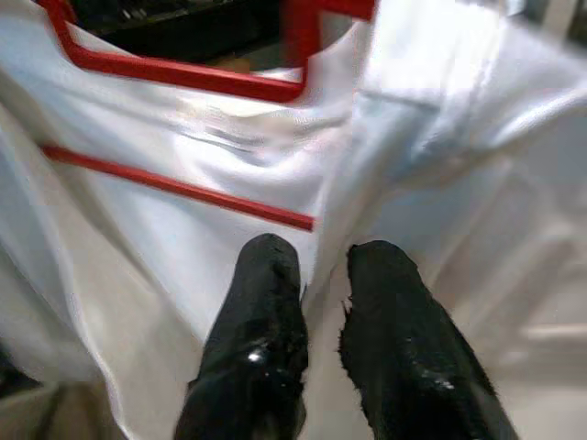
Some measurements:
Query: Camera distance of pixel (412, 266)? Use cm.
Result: Around 8.5 cm.
